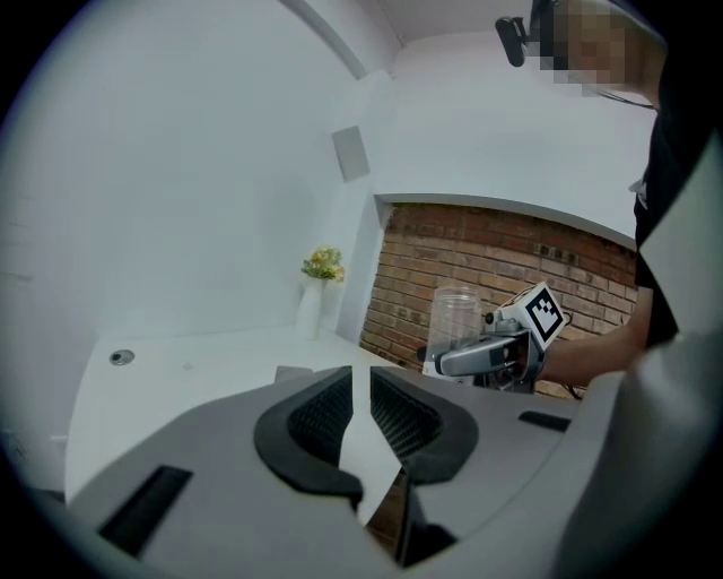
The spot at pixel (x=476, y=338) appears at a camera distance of 177 mm.
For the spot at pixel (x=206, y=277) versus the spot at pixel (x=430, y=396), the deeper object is the spot at pixel (x=206, y=277).
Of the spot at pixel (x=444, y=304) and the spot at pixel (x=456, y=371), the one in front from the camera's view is the spot at pixel (x=456, y=371).
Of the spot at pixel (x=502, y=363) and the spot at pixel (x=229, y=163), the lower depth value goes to the spot at pixel (x=502, y=363).
